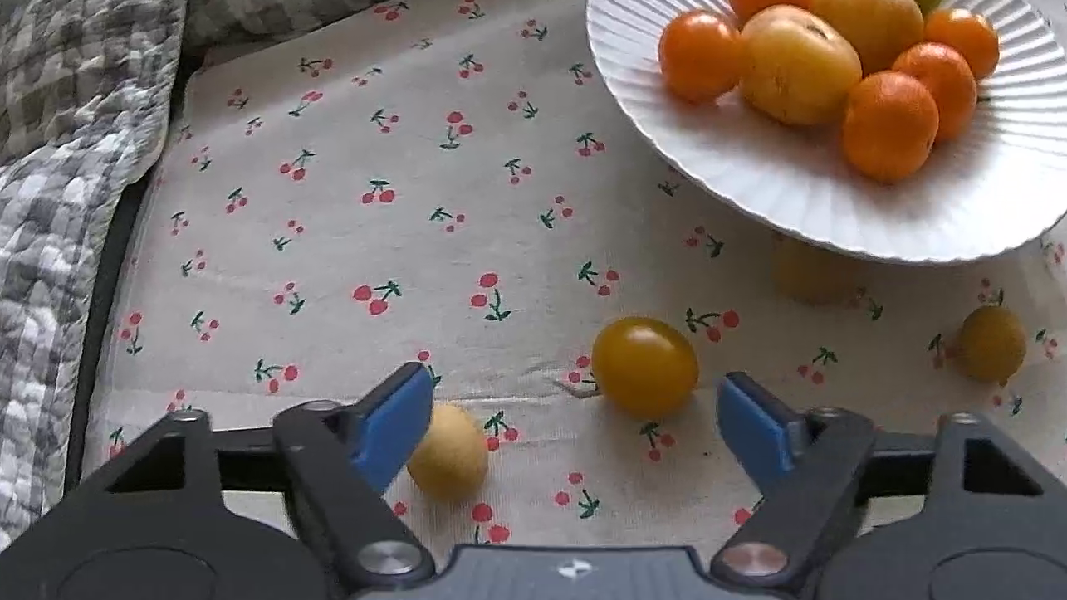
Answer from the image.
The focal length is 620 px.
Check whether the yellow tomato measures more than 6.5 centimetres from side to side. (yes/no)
No
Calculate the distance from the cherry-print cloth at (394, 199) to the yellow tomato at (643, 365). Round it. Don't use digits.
Twelve centimetres
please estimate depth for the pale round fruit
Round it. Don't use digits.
Sixteen centimetres
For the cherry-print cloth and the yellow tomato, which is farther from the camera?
The cherry-print cloth
